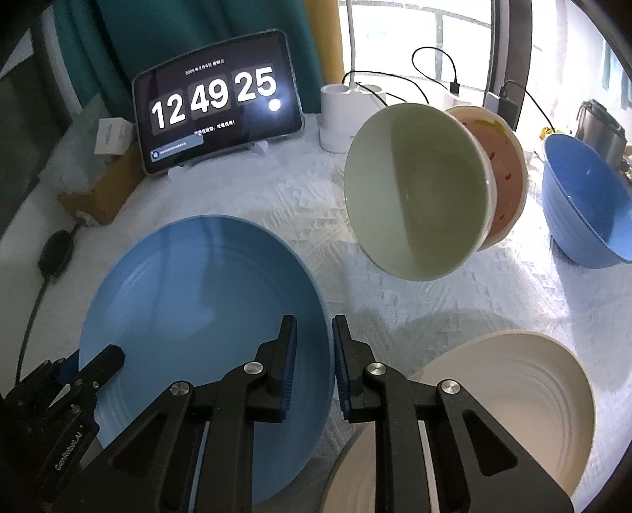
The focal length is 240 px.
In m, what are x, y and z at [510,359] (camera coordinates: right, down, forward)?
(0.123, 0.063, 0.104)

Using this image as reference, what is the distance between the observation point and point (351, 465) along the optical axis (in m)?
0.081

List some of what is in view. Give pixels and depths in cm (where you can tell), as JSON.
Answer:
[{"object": "pale green bowl", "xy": [414, 190], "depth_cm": 19.2}, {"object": "pink bowl", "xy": [507, 178]}, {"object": "white charger block", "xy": [339, 115], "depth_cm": 28.2}, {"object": "blue bowl", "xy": [584, 205]}, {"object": "cream plate", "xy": [505, 395]}, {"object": "tablet clock", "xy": [217, 103], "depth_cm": 27.0}]

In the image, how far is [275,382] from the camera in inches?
2.87

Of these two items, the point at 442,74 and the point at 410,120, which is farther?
the point at 442,74

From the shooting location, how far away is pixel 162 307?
0.164m

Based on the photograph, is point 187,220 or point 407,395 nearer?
point 407,395

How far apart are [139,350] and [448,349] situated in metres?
0.227

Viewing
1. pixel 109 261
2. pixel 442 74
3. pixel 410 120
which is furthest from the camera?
pixel 442 74

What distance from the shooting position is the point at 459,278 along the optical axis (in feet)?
0.551

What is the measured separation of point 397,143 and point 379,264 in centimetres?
9.6

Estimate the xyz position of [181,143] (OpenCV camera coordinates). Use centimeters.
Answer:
(-18.7, -16.4, 28.4)

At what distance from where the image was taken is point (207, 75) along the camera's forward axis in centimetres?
24.9

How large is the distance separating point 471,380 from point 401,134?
0.565ft

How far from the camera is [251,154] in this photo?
306mm

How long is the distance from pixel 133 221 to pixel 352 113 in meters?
0.324

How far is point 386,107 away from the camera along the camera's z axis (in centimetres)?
13.1

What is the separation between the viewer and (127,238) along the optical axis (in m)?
0.239
